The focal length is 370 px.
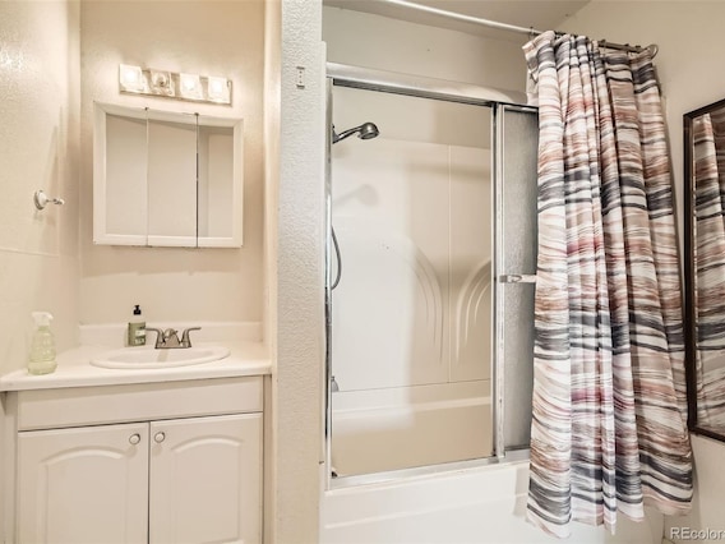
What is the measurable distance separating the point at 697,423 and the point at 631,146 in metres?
1.07

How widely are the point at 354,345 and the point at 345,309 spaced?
0.21 m

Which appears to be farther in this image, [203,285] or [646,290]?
[203,285]

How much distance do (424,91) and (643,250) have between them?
3.27 ft

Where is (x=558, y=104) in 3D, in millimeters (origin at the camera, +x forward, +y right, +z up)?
(1380, 701, 604)

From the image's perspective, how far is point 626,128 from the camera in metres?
1.47

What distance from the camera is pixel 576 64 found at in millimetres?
1413

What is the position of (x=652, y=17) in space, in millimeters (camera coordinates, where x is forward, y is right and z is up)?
(1636, 1219, 1074)

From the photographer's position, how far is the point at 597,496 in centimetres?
134

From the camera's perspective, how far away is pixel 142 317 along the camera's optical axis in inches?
71.7

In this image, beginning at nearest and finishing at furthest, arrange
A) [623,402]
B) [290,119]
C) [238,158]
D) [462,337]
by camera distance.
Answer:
[290,119] → [623,402] → [238,158] → [462,337]

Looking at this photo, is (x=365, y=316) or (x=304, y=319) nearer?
(x=304, y=319)

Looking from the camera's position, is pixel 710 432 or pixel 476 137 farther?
pixel 476 137

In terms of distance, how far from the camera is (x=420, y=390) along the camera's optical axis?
2187mm

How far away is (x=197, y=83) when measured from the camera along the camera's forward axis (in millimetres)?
1854

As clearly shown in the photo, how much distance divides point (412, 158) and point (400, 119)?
23cm

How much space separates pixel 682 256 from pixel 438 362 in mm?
1225

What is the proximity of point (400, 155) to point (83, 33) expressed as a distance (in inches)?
66.3

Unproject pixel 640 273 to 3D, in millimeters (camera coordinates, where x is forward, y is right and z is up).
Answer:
(1425, 1017, -7)

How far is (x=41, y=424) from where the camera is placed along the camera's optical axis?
1225 millimetres

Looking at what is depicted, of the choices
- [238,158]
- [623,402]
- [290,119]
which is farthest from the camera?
[238,158]

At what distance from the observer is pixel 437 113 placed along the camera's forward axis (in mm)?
2175

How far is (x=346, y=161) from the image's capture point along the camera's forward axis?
6.72ft
